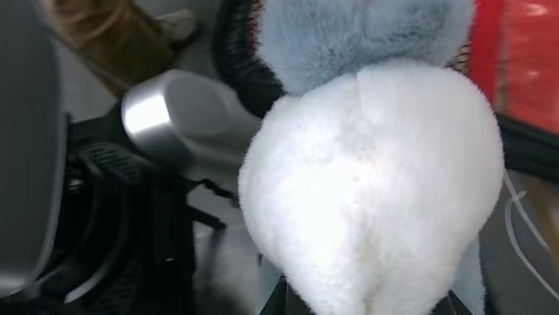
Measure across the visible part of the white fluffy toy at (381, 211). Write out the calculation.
Actual size ≈ 3.8 cm
Edges: (239, 195), (483, 224)
Size in pixels = √((483 - 239)² + (224 - 195)²) = 246 px
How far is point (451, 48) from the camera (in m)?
0.07
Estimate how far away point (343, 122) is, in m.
0.07
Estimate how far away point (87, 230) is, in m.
0.27
